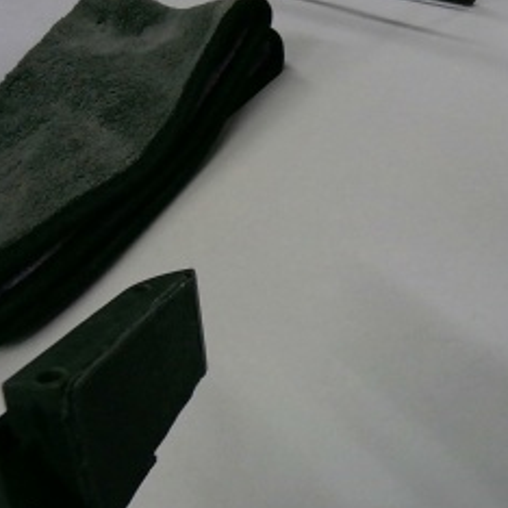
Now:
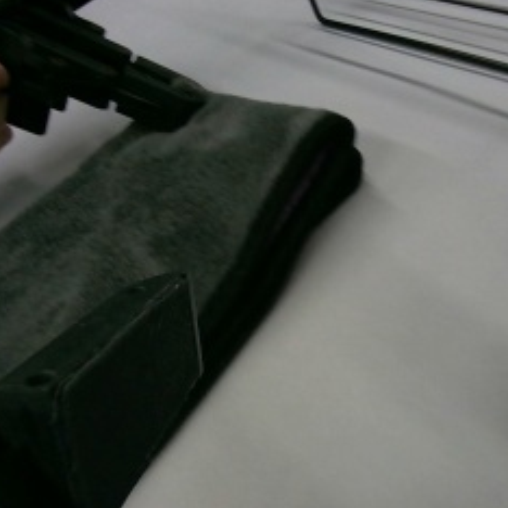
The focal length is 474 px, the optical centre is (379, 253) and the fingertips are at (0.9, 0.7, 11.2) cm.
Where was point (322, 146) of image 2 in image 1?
[244, 23]
